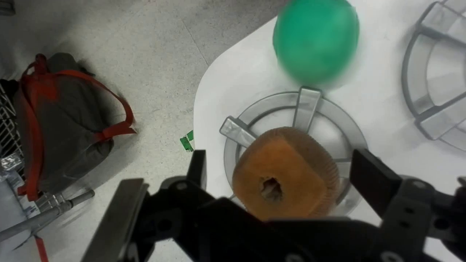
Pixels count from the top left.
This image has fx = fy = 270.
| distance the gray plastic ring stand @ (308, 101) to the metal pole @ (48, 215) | 91cm |
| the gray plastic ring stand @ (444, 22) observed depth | 18cm |
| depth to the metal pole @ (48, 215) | 82cm |
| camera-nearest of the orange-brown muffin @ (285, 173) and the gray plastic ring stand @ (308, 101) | The orange-brown muffin |
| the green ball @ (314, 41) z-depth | 18cm |
